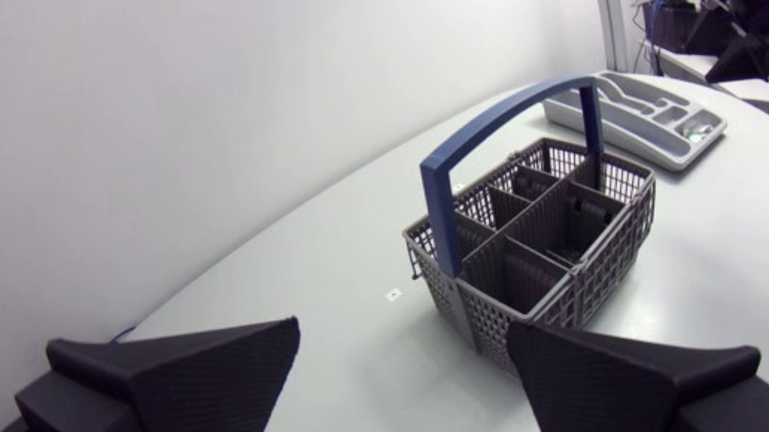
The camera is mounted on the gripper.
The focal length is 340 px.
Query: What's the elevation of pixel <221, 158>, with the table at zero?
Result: ~17.5 centimeters
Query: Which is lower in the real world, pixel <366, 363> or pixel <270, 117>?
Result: Pixel <366, 363>
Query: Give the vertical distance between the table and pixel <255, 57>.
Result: ~31.9 centimeters
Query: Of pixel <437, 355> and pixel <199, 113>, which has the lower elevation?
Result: Pixel <437, 355>
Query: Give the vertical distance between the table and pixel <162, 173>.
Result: ~22.1 centimeters
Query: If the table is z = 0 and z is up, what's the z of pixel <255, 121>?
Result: ~20.4 centimeters
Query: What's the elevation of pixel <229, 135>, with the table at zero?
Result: ~20.5 centimeters
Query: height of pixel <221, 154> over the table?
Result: ~18.2 centimeters
